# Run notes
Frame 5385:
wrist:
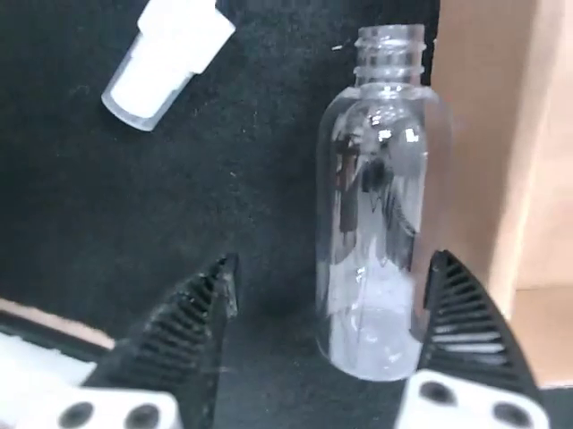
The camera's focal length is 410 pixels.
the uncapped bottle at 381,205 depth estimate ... 119 millimeters
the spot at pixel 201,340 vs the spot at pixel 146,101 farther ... the spot at pixel 146,101
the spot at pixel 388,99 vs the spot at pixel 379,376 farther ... the spot at pixel 379,376
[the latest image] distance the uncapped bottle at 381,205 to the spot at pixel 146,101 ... 79 millimeters
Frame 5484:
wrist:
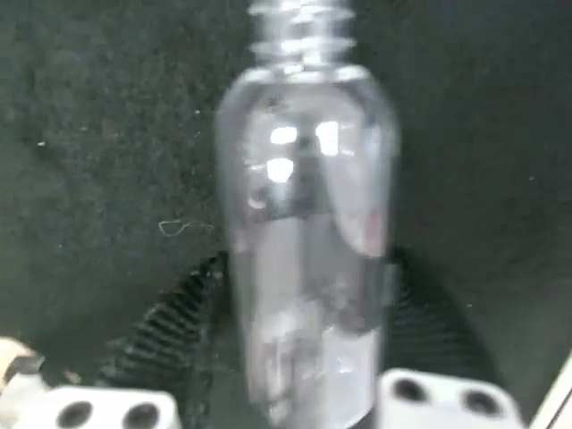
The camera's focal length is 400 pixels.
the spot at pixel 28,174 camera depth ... 132 millimeters
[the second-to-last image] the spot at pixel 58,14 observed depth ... 123 millimeters
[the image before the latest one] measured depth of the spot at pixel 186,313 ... 103 millimeters
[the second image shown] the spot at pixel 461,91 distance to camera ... 120 millimeters
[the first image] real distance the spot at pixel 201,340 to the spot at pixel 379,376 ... 71 millimeters
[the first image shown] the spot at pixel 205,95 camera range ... 135 millimeters
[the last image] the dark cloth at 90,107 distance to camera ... 122 millimeters
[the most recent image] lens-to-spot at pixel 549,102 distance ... 121 millimeters
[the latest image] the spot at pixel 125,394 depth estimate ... 77 millimeters
